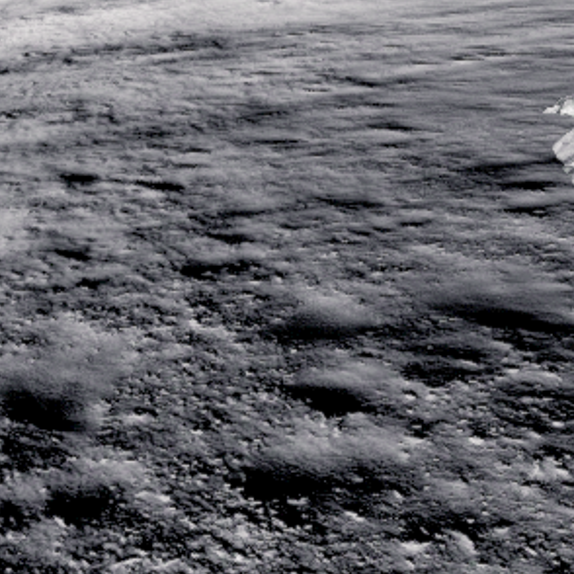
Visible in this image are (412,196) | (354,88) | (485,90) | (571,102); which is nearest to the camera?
(412,196)

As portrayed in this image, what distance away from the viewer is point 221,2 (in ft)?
133

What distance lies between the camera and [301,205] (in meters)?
9.53

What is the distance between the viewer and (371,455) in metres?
4.09

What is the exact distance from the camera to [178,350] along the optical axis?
5.76m

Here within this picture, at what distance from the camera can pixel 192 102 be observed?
17716mm

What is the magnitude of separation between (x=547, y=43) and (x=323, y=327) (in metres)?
17.0

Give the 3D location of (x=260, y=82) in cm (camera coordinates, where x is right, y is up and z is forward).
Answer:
(-92, 594, 1921)

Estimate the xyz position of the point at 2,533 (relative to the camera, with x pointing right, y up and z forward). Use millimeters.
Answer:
(-1784, -1553, 3582)

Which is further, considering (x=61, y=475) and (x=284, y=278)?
(x=284, y=278)

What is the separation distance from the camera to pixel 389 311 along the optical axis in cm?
615

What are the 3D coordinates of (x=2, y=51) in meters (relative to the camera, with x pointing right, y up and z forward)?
(-16.91, 13.84, 36.27)

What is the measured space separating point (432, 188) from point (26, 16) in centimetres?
4839

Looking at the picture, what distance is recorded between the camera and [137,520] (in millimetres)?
3632

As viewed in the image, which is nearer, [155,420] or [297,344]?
[155,420]

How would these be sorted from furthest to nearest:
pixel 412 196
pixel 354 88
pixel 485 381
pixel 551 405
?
pixel 354 88 > pixel 412 196 > pixel 485 381 > pixel 551 405

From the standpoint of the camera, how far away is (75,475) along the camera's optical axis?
408 centimetres

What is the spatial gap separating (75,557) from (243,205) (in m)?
7.01

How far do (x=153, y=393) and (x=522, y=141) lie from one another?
28.4 ft

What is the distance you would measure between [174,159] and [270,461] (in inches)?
376

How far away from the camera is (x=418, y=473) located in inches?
153

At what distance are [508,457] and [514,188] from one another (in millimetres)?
5985

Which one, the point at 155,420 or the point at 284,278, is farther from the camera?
the point at 284,278
